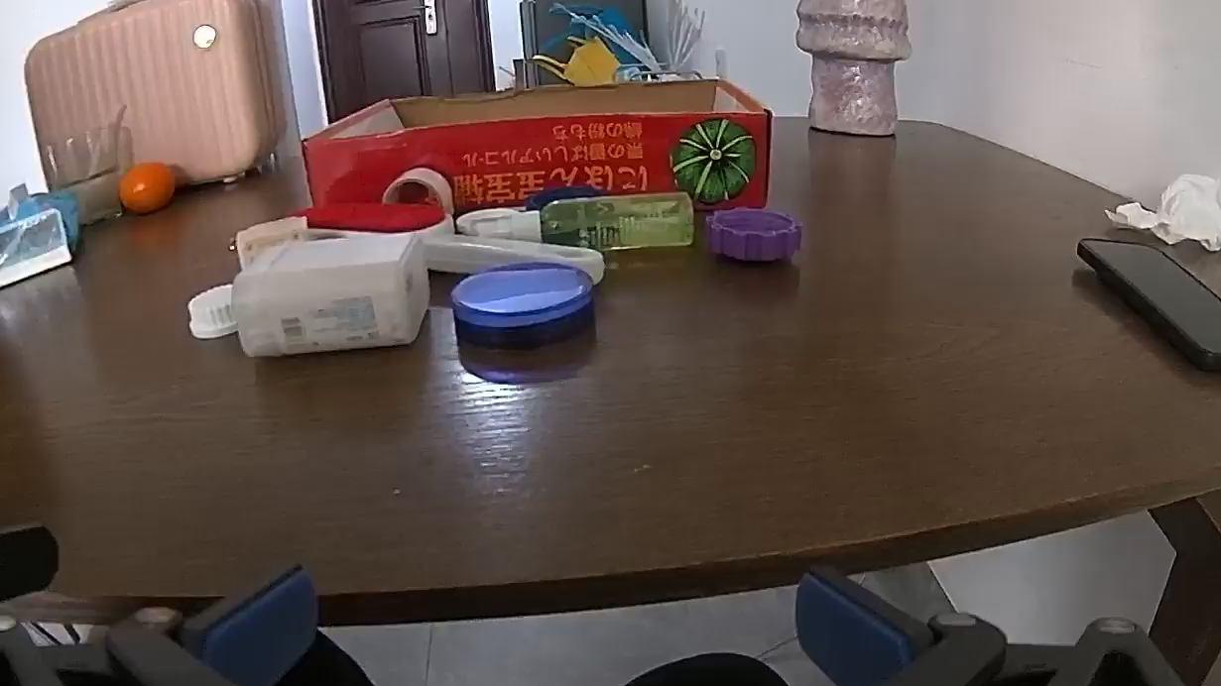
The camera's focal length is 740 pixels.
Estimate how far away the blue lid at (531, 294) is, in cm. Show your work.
Actual span ≈ 6.4 cm
Endpoints: (452, 302), (592, 288)
Apparent span = √((592 − 452)² + (302 − 288)²) = 141 px
Depth = focal length × actual span / apparent span = 740 × 6.4 / 141 = 33.6 cm
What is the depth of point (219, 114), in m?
0.72
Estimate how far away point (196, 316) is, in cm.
36.7
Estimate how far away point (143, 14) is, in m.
0.64
